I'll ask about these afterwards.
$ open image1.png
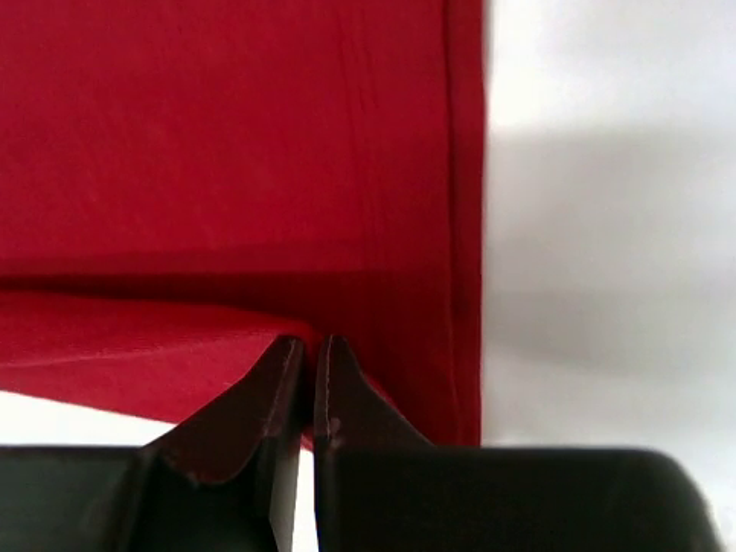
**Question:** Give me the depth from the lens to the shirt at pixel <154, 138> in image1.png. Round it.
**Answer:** The camera is 16 centimeters from the shirt at pixel <154, 138> in image1.png.

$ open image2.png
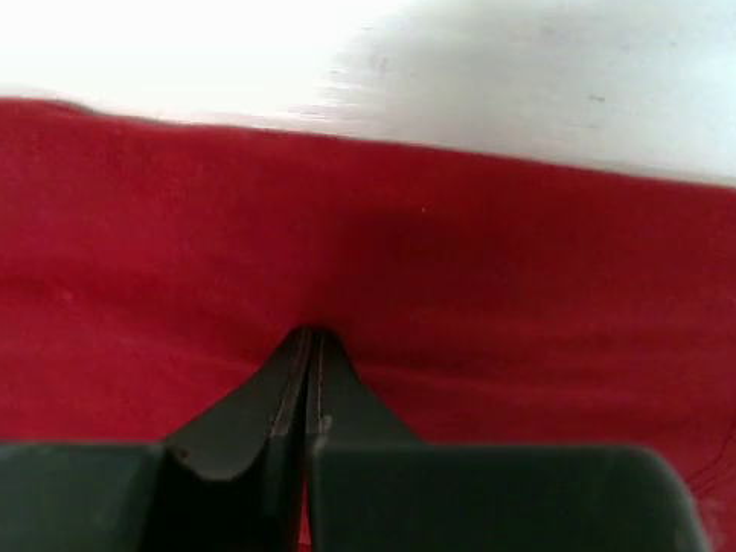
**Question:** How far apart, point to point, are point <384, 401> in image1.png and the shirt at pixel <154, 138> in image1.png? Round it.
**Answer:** approx 10 centimeters

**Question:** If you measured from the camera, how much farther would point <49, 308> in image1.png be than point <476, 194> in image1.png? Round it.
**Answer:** About 5 centimeters.

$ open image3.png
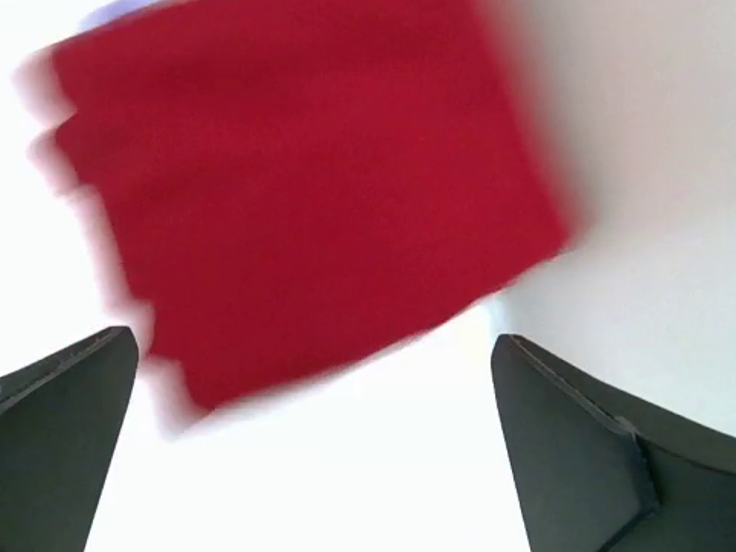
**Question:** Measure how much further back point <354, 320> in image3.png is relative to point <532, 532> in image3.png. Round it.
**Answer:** 21 centimeters.

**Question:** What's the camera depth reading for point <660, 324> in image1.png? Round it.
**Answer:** That's 16 centimeters.

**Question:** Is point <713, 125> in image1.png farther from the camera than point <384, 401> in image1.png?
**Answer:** yes

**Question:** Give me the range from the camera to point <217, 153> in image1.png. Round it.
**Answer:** 16 centimeters or so.

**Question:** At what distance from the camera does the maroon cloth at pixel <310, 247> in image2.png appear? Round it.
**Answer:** It's about 13 centimeters away.

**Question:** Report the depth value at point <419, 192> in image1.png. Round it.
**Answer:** Around 15 centimeters.

